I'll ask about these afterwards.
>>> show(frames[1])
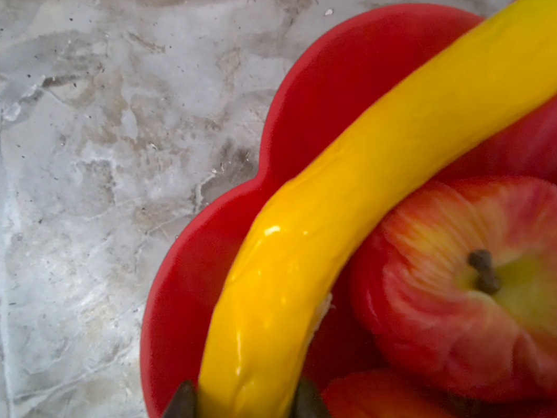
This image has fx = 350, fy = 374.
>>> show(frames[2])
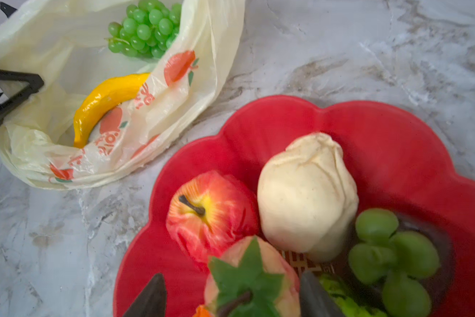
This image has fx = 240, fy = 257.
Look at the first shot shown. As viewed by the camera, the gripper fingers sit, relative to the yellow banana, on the left.
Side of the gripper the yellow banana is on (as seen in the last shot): left
